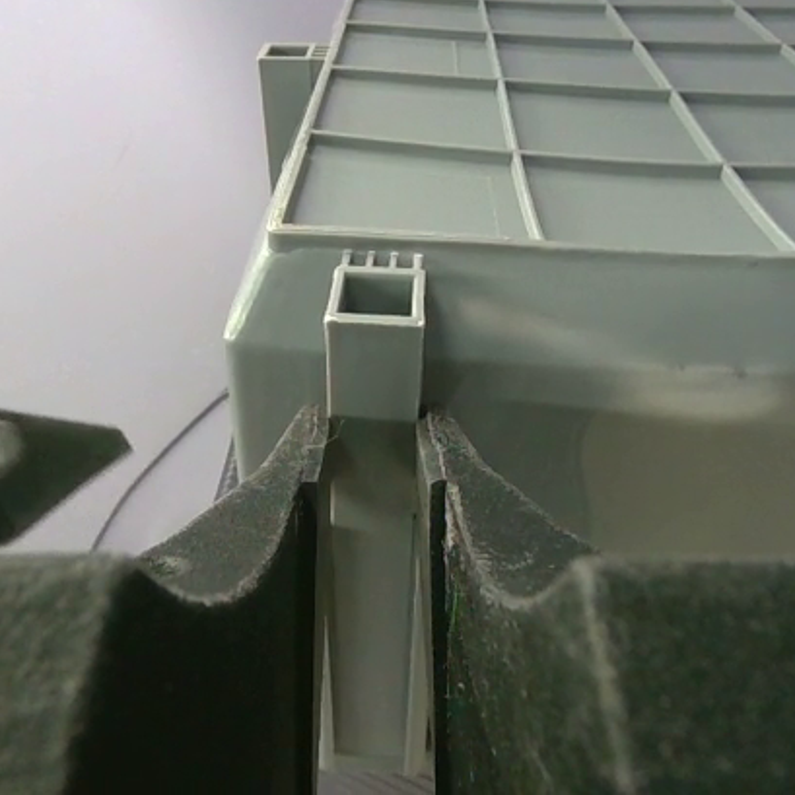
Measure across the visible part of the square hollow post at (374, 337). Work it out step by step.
Actual span ≈ 1.6 cm
Opposite edges: (325, 337), (424, 337)
Span in pixels = 424 − 325 = 99 px
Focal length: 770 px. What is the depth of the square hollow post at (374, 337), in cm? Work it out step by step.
Depth = focal length × actual span / span in pixels = 770 × 1.6 / 99 = 12.4 cm
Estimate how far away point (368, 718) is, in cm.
17.4
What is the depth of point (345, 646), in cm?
16.2
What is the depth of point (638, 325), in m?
0.139
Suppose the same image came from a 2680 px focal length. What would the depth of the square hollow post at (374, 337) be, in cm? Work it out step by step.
Depth = focal length × actual span / span in pixels = 2680 × 1.6 / 99 = 43.3 cm
